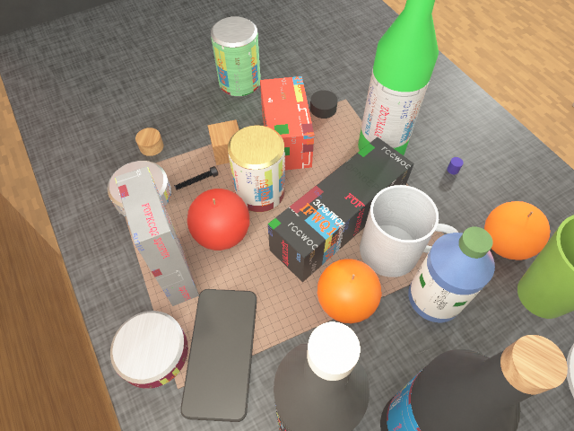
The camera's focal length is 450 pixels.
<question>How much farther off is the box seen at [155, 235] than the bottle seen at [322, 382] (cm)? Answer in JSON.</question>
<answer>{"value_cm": 16.5}</answer>
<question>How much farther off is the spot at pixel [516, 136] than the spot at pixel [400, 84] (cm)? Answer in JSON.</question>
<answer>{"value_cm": 17.0}</answer>
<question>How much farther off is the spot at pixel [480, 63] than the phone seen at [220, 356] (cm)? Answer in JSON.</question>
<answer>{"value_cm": 142.1}</answer>
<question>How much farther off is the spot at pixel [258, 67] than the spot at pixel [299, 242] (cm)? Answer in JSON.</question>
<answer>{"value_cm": 21.5}</answer>
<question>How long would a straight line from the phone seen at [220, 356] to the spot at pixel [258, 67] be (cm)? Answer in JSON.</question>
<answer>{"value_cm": 47.6}</answer>
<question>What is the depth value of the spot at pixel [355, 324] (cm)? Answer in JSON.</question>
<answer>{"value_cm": 57.6}</answer>
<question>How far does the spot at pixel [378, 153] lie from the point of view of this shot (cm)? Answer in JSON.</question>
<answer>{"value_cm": 62.4}</answer>
